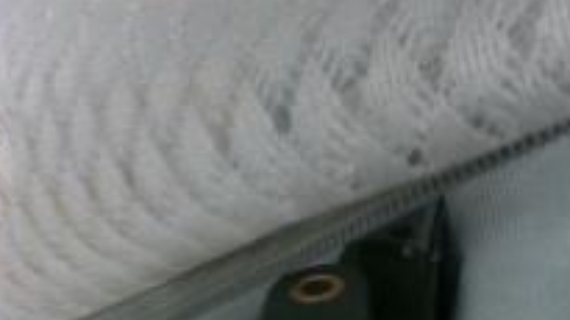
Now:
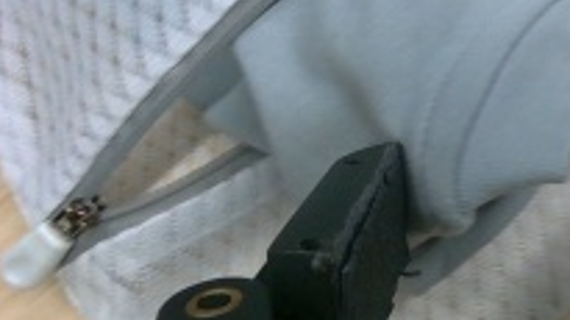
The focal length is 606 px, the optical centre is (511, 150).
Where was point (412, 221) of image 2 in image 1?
on the gripper
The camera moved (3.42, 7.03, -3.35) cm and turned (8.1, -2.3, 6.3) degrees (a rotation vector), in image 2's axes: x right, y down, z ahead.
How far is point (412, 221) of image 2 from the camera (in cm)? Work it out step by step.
Match in image 1: it moves with the camera, so can't triangulate
Depth by eye ≈ 10.1 cm
